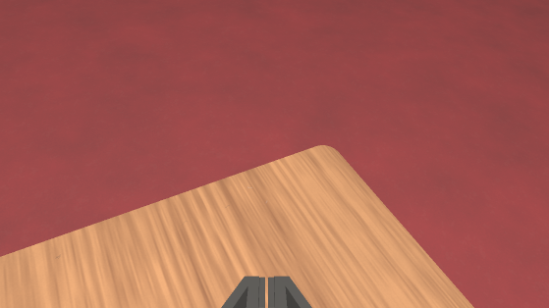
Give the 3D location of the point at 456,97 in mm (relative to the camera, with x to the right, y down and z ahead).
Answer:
(153, -47, 306)

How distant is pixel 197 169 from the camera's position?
0.747 feet

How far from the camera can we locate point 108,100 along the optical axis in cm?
26.4

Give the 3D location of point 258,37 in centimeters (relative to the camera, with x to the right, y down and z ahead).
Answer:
(-1.5, -11.0, 34.3)

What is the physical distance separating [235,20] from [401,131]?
19.9 centimetres

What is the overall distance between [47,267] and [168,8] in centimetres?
27.7

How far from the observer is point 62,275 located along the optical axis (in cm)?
17.5

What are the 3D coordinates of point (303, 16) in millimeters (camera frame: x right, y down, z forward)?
(30, -143, 380)

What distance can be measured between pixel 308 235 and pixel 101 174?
0.127m

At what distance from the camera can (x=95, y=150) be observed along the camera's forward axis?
0.230 meters

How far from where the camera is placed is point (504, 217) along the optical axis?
0.734 ft

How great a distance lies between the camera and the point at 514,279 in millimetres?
196

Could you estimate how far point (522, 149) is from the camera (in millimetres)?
268

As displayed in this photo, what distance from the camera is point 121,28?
0.332 metres

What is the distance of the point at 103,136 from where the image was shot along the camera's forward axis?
23.9 centimetres

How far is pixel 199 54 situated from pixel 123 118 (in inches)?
3.75

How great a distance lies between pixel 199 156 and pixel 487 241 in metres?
0.179
